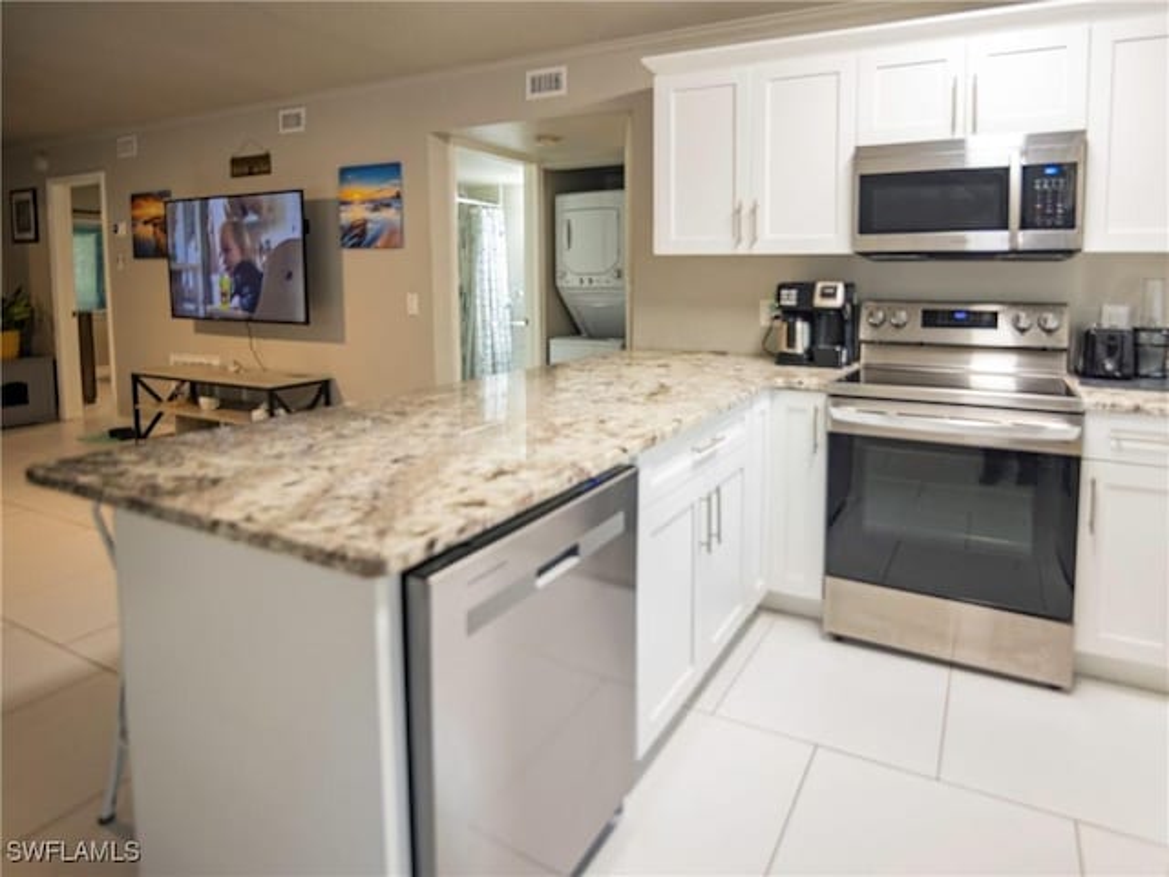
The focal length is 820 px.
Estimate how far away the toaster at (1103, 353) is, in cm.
272.7
